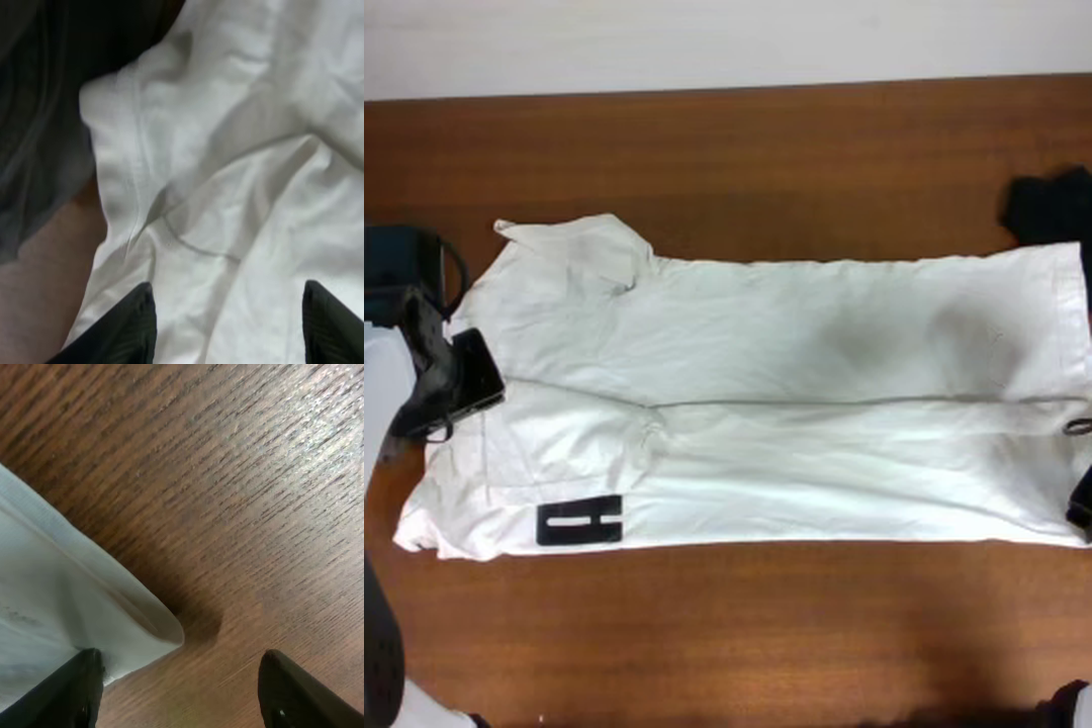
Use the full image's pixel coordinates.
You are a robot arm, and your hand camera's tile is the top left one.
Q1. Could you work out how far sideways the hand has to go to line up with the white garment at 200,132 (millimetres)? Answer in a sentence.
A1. It's 12 mm to the left.

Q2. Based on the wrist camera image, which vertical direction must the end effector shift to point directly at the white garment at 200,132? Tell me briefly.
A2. Up in the wrist-cam view.

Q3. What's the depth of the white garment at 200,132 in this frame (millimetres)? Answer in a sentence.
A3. The depth is 136 mm.

